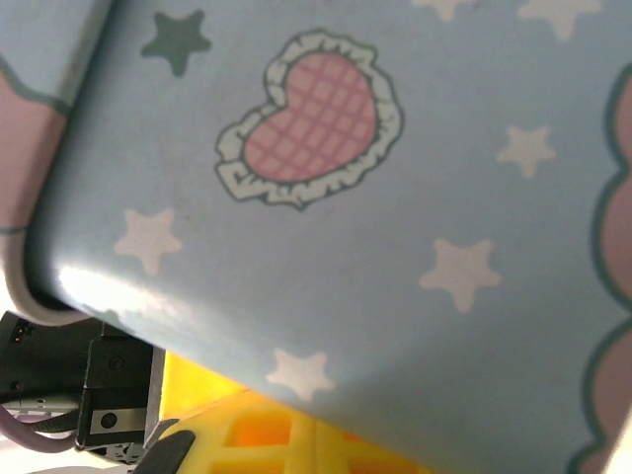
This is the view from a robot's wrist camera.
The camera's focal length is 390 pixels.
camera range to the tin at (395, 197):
52 mm
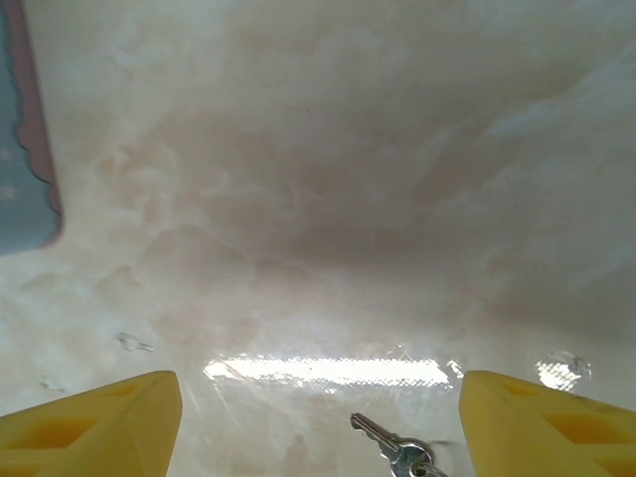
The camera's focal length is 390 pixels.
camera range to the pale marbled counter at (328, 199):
120 mm
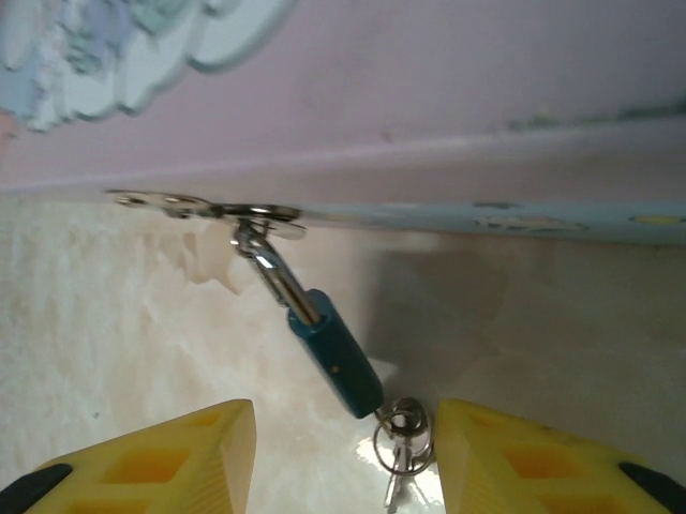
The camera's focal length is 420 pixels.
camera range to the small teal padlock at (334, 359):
91 mm
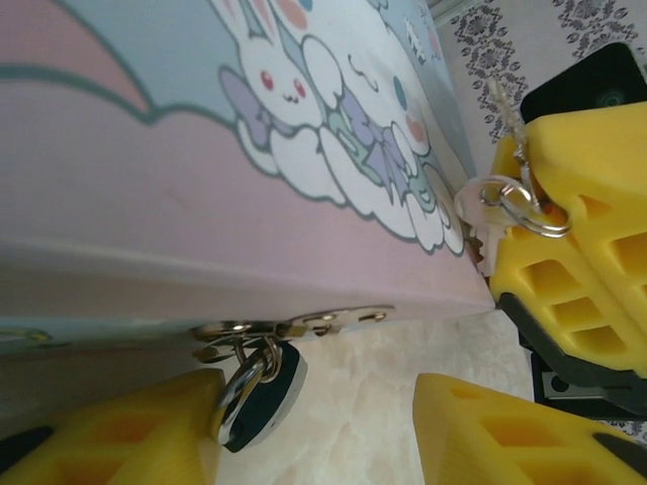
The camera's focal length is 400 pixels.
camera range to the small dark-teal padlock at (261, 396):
82 mm
